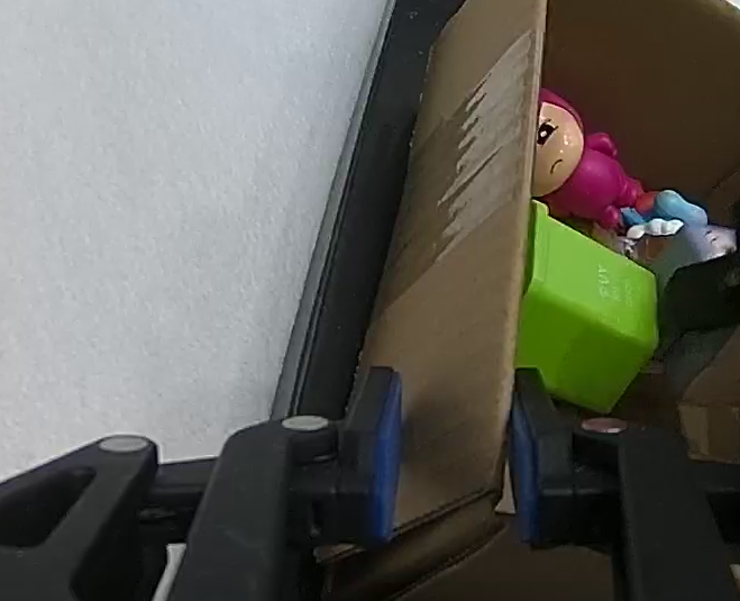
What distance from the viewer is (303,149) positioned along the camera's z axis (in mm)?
290

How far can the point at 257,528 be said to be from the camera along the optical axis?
0.08 metres

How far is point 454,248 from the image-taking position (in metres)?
0.18

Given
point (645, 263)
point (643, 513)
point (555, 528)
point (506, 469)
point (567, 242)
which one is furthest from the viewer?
point (645, 263)

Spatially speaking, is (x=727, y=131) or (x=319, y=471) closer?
(x=319, y=471)

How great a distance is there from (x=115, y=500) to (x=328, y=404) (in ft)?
0.45

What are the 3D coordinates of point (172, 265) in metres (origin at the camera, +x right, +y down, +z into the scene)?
(-0.059, -0.009, 0.247)

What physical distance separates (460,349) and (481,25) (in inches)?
4.75

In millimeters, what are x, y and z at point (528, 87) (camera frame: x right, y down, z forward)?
(35, -48, 183)

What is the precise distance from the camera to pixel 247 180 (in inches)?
10.77

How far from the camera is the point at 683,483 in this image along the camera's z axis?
0.08 m

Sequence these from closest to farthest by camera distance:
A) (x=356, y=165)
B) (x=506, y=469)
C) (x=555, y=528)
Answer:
(x=555, y=528), (x=506, y=469), (x=356, y=165)

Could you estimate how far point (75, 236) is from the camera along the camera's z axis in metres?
0.24

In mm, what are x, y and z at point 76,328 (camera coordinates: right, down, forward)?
(-82, 9, 226)

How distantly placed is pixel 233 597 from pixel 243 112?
239 millimetres

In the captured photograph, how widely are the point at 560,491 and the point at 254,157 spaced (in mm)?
204

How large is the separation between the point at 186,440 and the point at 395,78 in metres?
0.16

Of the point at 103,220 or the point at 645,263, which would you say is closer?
the point at 103,220

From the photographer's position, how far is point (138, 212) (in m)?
0.25

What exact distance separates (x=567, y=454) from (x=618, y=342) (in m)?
0.13

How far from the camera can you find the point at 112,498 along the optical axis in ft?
0.28

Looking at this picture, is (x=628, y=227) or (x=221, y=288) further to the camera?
(x=628, y=227)

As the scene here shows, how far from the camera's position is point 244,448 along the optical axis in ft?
0.33
